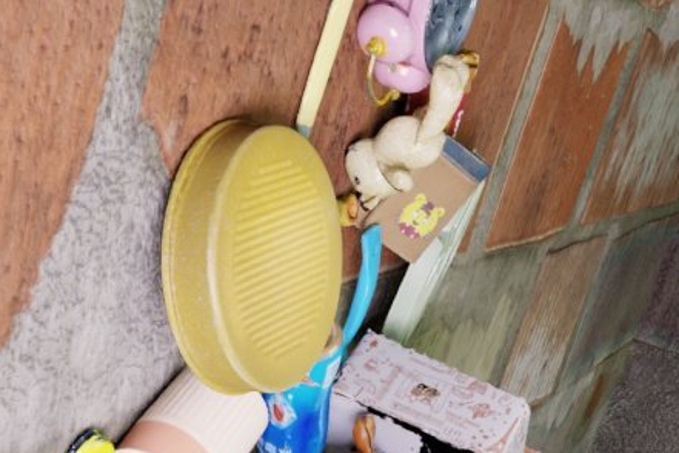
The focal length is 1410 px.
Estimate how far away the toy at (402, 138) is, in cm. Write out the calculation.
Edge pixels: (346, 198), (474, 72)
Real size: about 15.0 cm
Size in pixels = sqrt((474 - 346)^2 + (198 - 72)^2) = 180 px
Depth = focal length * real size / size in pixels = 1410 * 15.0 / 180 = 117.5 cm
